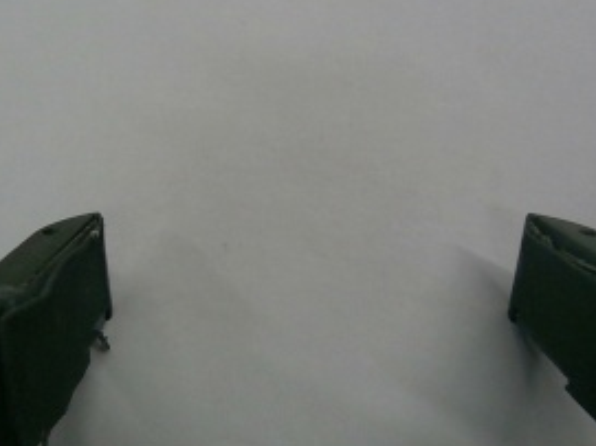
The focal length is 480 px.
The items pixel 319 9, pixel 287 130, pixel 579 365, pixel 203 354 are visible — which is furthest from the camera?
pixel 319 9

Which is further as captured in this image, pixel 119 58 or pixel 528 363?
pixel 119 58

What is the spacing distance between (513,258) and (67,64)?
12.6 centimetres

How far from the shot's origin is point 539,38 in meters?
0.145

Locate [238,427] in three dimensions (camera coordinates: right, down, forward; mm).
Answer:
(-11, 39, 92)

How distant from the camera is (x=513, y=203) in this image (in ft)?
0.389

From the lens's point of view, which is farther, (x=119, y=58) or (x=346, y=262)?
(x=119, y=58)

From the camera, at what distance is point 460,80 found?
0.135m

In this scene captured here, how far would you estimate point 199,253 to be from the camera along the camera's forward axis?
106 millimetres

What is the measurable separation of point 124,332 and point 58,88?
0.234 ft

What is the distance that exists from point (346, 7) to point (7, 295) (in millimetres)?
126

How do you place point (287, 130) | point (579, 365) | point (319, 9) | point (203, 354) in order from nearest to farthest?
point (579, 365)
point (203, 354)
point (287, 130)
point (319, 9)

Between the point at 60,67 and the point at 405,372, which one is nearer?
the point at 405,372

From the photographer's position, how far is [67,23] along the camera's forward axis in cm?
13.6

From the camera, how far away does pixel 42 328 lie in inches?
2.51

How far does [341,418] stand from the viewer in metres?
0.094

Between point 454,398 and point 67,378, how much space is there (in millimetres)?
72

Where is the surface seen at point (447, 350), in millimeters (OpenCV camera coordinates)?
(31, 26, 102)

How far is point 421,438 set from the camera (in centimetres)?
9.4

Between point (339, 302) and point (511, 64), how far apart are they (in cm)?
8.9

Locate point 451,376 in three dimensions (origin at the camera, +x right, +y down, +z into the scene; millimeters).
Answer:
(31, 31, 99)

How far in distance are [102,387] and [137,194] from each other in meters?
0.044

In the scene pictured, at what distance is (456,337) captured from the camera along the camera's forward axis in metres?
0.103
